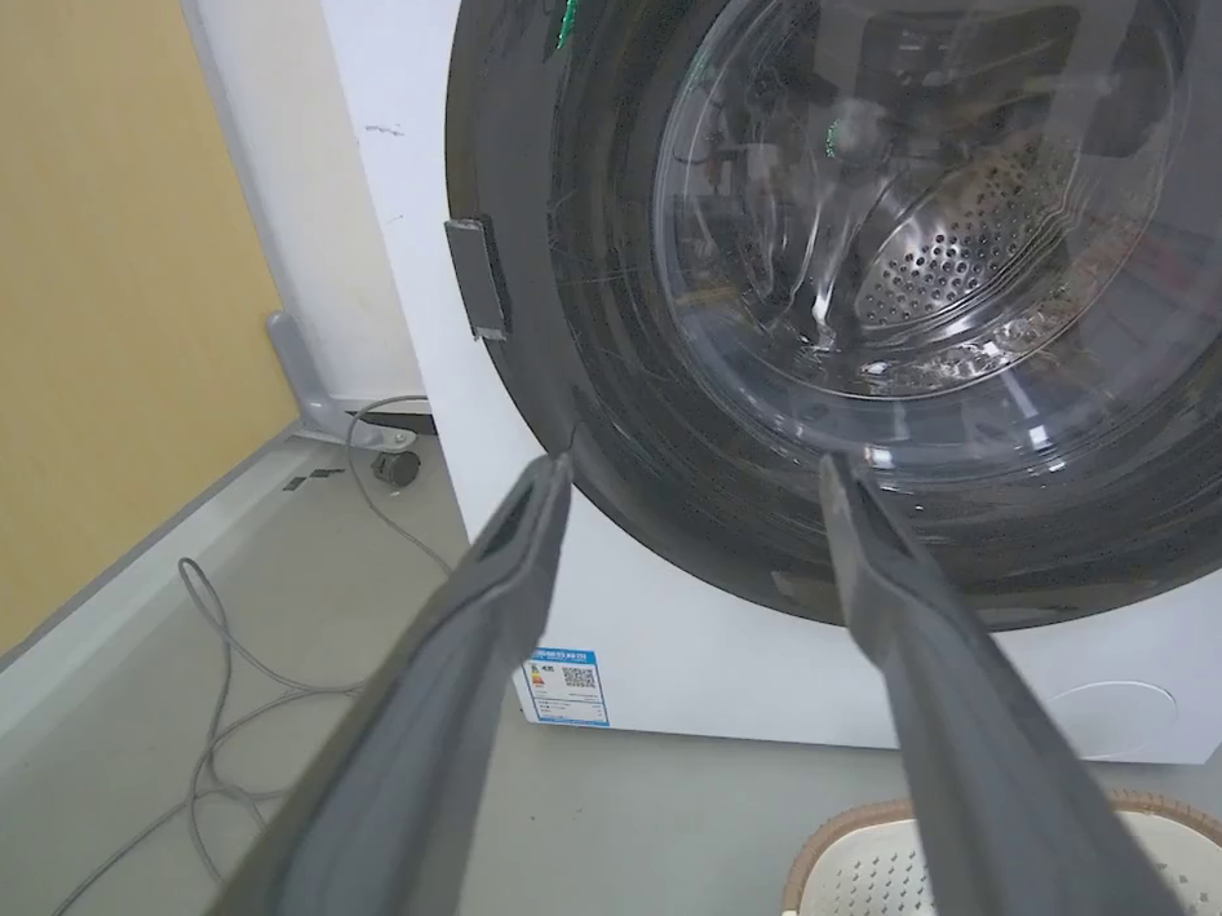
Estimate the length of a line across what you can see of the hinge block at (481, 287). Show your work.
Actual size ≈ 6.1 cm
Edges: (465, 218), (494, 339)
Apparent size = √((494 - 465)² + (339 - 218)²) = 124 px
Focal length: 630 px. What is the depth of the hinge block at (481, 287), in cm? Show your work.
Distance = focal length × actual size / apparent size = 630 × 6.1 / 124 = 31.0 cm
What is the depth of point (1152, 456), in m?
0.343
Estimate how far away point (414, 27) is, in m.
0.290
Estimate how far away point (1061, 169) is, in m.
0.332
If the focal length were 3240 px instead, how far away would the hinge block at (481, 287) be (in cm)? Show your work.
Distance = focal length × actual size / apparent size = 3240 × 6.1 / 124 = 159.4 cm
